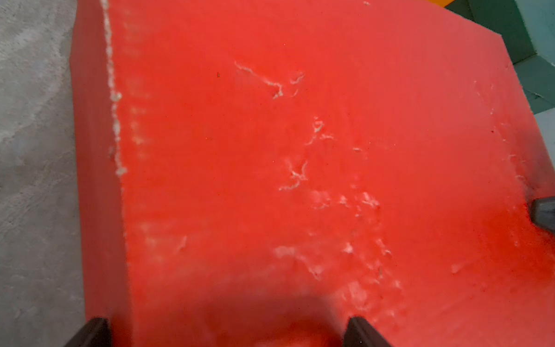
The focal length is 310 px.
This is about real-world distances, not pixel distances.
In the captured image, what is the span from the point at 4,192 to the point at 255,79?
140 mm

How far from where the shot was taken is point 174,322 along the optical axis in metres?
0.076

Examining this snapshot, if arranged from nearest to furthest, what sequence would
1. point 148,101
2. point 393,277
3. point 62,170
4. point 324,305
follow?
point 148,101 → point 324,305 → point 393,277 → point 62,170

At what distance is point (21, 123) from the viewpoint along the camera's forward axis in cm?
15.0

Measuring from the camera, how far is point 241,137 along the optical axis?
100mm

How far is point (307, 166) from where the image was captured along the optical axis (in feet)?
0.381

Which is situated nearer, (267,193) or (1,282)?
(267,193)

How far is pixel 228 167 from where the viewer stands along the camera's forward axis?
9.5 centimetres

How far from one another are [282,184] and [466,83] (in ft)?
0.608

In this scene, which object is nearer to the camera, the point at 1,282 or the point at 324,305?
the point at 324,305

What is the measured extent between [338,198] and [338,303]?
0.111ft

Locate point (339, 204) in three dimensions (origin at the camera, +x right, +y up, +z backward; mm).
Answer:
(22, -10, -122)

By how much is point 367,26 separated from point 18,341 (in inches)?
8.87

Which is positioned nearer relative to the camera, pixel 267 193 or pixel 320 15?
pixel 267 193

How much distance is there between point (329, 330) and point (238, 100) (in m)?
0.075

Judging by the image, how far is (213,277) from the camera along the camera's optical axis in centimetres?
8.5

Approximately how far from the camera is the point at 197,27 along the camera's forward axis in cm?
9.9

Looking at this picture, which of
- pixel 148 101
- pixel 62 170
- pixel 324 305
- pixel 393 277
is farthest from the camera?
pixel 62 170

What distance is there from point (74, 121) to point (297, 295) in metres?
0.147

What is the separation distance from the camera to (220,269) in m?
0.087

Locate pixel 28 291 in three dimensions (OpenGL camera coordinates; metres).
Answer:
(-0.122, -0.054, -0.139)

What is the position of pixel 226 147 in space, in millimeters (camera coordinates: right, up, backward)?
(-17, 8, -96)

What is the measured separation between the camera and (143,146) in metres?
0.080
